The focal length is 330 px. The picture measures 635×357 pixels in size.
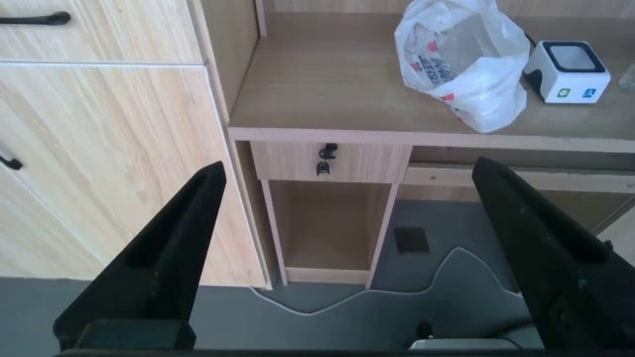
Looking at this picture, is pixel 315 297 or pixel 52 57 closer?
pixel 52 57

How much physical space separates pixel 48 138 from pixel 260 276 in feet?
1.904

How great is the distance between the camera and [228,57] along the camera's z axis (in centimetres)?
53.5

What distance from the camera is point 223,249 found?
0.821m

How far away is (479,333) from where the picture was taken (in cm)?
97.3

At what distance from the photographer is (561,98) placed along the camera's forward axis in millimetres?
589

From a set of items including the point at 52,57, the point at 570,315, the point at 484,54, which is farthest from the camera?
the point at 484,54

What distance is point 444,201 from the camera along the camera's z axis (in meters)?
1.238

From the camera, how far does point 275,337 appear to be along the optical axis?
963mm

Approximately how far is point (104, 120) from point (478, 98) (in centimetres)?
59.8

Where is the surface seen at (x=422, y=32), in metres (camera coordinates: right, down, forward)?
(0.219, -0.314, 0.669)

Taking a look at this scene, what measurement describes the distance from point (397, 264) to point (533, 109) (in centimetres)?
65.9

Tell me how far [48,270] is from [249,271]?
0.576 meters

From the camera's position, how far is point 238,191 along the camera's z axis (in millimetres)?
658

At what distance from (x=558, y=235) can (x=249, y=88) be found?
0.583 m

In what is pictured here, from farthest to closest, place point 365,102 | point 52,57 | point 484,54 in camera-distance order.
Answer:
1. point 484,54
2. point 365,102
3. point 52,57

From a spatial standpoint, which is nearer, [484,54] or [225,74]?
[225,74]

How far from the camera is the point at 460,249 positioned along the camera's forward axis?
112.7 centimetres

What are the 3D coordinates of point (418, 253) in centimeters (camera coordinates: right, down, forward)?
(35.0, 23.1, 111.8)

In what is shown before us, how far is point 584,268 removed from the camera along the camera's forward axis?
0.079 meters

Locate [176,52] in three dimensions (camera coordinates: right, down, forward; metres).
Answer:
(-0.190, -0.183, 0.447)

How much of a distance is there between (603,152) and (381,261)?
66.9 cm

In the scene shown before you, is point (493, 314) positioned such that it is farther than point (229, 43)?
Yes
